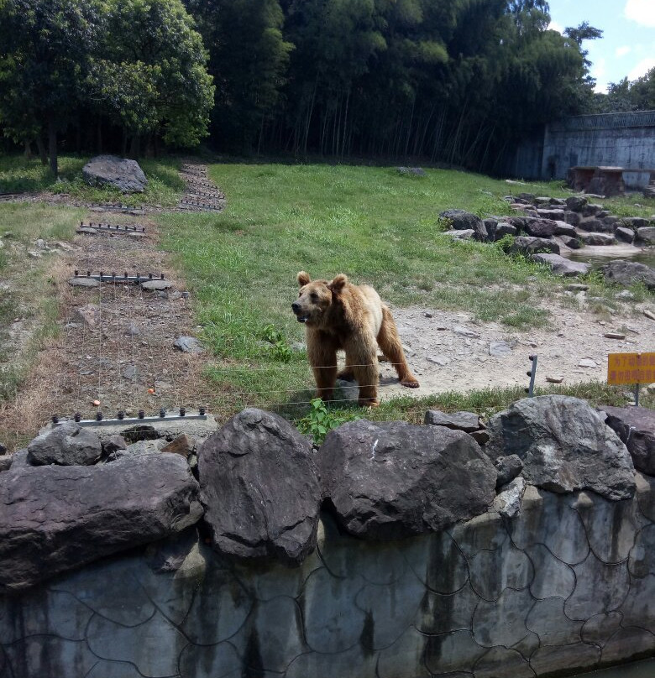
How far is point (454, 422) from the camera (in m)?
4.691
